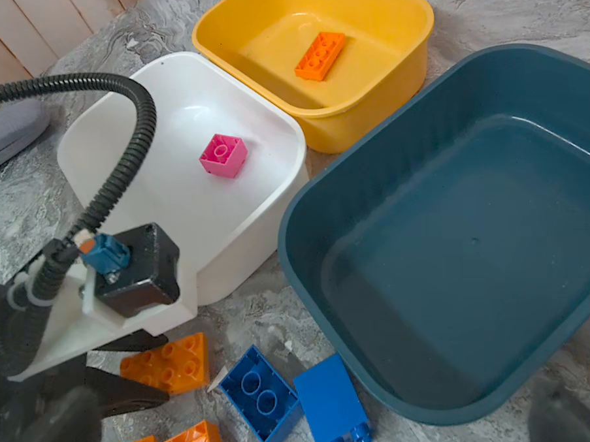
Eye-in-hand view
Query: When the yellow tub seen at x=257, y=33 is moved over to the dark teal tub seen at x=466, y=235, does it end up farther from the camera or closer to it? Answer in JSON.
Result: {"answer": "closer"}
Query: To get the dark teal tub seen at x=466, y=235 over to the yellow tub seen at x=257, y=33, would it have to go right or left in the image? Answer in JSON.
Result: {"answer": "left"}
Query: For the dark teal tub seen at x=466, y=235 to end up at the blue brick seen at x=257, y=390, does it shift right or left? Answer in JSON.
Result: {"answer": "left"}
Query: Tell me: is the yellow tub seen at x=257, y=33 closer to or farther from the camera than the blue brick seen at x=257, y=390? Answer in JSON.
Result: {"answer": "farther"}
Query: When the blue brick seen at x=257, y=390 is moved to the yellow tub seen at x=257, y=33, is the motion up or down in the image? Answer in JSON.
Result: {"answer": "up"}
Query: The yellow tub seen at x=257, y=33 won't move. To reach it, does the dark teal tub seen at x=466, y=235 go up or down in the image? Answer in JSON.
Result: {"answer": "up"}
